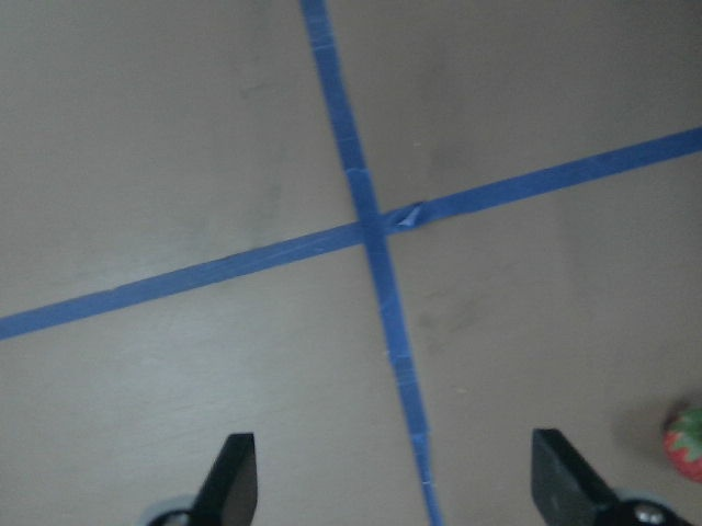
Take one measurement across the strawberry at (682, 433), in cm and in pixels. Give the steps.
Real size ≈ 2.8 cm
Edges: (682, 410), (682, 473)
Size in the image = 473 - 410 = 63 px
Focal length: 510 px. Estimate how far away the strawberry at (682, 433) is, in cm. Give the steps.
Depth = focal length · real size / size in the image = 510 · 2.8 / 63 = 22.7 cm
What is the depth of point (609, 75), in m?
0.209
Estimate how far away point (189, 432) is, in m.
0.242
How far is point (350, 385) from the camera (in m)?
0.237
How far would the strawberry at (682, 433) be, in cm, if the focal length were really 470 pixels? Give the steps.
Depth = focal length · real size / size in the image = 470 · 2.8 / 63 = 20.9 cm
